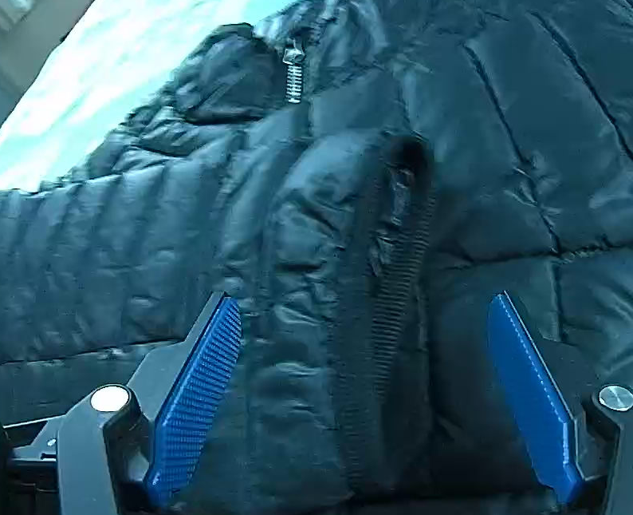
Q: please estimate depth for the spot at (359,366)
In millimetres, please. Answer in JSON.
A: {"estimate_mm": 138}
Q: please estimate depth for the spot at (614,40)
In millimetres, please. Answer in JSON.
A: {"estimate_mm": 157}
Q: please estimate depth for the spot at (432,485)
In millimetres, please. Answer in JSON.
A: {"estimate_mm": 126}
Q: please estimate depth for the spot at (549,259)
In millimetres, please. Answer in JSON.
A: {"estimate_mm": 140}
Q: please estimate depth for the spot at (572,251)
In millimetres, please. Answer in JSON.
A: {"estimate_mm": 137}
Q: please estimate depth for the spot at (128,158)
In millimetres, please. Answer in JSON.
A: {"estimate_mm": 304}
